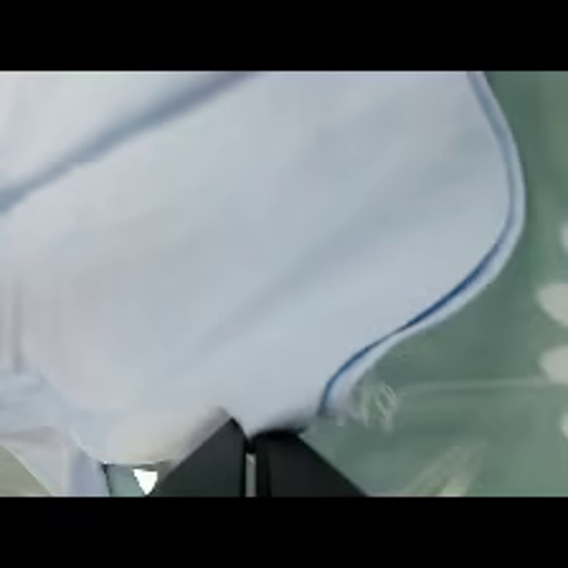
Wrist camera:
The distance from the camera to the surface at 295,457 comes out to 15.4 cm.
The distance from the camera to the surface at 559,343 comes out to 19.3 cm.
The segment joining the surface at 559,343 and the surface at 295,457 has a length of 10.3 cm.
